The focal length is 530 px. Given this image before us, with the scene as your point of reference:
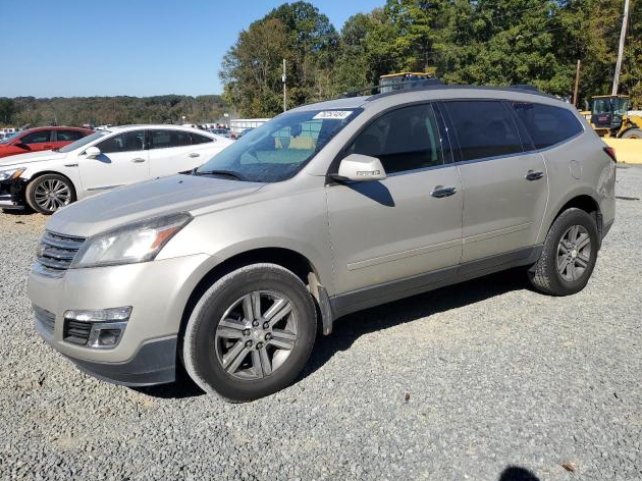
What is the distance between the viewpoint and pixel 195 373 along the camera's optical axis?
291cm

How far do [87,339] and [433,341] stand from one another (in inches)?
91.4

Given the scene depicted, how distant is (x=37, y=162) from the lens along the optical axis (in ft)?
31.1

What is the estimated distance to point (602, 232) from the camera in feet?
16.1

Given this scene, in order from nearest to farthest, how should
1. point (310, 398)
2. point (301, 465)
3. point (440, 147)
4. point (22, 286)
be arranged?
point (301, 465) → point (310, 398) → point (440, 147) → point (22, 286)

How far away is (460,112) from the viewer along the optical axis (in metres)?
4.03

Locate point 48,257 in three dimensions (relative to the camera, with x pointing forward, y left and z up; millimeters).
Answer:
(3137, 1607, -99)

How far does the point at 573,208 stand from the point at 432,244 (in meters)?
1.68

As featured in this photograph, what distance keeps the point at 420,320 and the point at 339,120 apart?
1.75m

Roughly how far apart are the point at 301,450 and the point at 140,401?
3.73 feet

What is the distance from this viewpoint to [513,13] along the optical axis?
5056 centimetres

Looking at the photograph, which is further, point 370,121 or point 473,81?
point 473,81

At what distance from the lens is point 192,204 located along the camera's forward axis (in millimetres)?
3064

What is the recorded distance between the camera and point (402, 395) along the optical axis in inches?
124

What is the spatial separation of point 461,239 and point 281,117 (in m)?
1.80

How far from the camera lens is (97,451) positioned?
2698 mm

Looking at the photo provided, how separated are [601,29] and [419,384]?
5655 centimetres

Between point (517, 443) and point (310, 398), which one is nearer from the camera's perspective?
point (517, 443)

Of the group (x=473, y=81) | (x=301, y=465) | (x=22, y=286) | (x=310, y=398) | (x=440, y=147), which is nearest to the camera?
(x=301, y=465)

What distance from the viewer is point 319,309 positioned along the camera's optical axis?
342 cm

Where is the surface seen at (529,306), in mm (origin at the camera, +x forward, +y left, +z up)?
(4535, -1783, -562)

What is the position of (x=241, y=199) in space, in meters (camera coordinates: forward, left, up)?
(3.12, 0.47, 0.24)

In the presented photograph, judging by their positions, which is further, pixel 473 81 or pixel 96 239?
pixel 473 81
